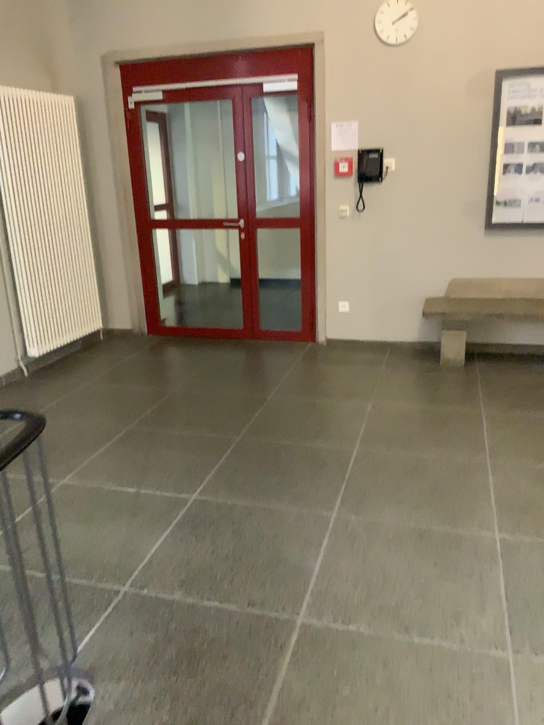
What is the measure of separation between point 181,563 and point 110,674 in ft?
1.84

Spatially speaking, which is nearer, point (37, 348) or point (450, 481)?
point (450, 481)

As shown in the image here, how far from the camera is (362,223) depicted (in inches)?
193

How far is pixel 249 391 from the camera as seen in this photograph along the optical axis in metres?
4.31

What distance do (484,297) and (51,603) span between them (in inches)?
152

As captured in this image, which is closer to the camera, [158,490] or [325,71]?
[158,490]

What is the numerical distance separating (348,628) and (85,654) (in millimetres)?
880

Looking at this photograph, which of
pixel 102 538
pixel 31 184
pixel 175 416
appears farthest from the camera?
pixel 31 184

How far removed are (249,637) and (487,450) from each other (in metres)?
1.82

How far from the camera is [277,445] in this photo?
3.46 metres

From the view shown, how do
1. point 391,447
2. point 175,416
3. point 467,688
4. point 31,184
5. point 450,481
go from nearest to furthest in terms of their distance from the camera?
1. point 467,688
2. point 450,481
3. point 391,447
4. point 175,416
5. point 31,184

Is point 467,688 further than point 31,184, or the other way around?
point 31,184

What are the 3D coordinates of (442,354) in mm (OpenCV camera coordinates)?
(1294, -4, 4574)

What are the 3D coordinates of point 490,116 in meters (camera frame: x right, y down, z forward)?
(1.60, -1.74, 4.42)

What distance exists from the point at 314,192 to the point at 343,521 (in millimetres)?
3060

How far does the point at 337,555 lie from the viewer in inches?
96.3

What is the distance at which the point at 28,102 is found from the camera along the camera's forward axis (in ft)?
14.9

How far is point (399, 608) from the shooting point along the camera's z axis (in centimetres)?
213

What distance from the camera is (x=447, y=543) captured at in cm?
249

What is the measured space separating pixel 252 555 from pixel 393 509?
0.70 m

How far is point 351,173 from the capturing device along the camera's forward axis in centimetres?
476

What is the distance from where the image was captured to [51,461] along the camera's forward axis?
3297 millimetres

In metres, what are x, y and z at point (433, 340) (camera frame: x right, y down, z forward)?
(1.34, -0.12, 4.99)
